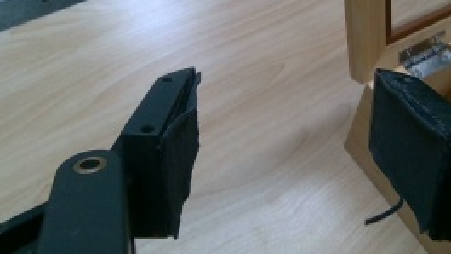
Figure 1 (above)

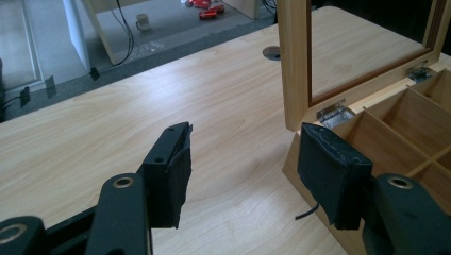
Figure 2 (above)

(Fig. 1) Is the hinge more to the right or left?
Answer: right
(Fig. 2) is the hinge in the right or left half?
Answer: right
